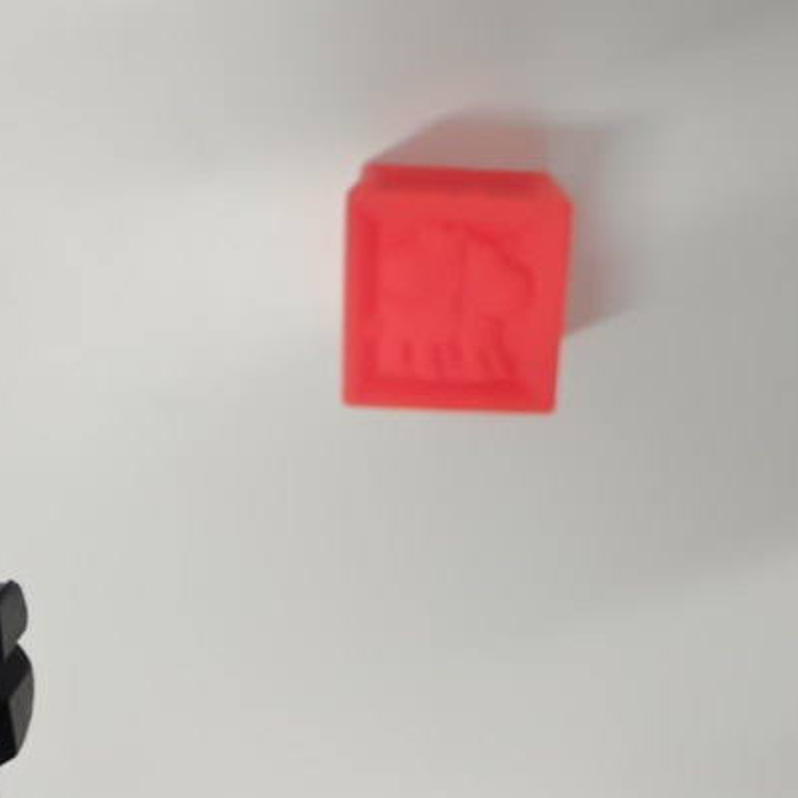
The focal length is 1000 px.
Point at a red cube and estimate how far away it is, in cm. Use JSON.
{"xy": [455, 251], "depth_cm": 24.2}
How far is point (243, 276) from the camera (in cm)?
29.6
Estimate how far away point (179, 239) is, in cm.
29.3
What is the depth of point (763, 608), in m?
0.33
